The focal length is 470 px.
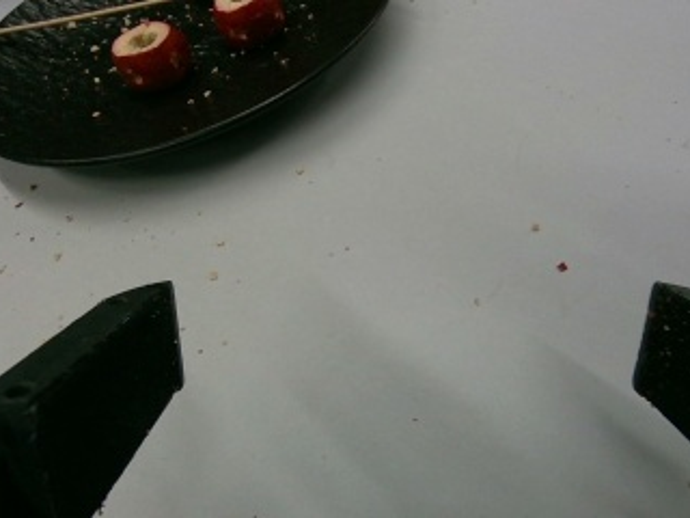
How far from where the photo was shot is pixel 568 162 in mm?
151

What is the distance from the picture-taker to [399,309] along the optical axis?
0.438ft

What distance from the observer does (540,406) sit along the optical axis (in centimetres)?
11.1

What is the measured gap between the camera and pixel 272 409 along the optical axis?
125 mm

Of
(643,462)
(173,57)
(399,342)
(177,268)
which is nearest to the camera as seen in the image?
(643,462)

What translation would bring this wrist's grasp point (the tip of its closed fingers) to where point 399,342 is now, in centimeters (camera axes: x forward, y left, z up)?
(1.6, -0.2, -1.4)

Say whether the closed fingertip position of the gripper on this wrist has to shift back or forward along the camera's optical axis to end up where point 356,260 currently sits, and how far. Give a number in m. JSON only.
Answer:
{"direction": "forward", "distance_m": 0.035}

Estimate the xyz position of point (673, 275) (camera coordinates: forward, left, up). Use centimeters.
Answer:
(12.2, -8.9, -0.4)

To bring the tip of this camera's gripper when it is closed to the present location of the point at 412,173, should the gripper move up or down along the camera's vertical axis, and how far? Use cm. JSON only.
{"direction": "up", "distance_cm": 3.8}

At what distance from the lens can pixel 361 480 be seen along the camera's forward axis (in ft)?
0.361

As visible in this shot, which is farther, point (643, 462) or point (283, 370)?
point (283, 370)

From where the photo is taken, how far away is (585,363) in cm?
11.4

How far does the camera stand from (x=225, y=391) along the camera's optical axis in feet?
0.428

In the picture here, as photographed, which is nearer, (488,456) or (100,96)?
(488,456)

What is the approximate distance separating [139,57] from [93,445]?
0.175 m

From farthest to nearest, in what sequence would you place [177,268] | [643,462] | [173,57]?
[173,57] → [177,268] → [643,462]

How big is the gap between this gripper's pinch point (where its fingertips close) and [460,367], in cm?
2.7

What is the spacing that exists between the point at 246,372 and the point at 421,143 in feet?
0.328

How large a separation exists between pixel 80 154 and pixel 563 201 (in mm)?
167

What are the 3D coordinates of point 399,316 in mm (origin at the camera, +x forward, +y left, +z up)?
(132, -16, -16)

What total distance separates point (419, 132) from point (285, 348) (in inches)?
3.70

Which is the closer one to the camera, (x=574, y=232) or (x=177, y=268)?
(x=574, y=232)

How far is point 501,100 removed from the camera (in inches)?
6.89

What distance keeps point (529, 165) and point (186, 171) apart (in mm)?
129

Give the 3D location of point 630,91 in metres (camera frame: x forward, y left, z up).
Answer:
(0.164, -0.103, 0.060)

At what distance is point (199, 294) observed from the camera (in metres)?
0.152

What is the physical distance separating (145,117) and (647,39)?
202 mm
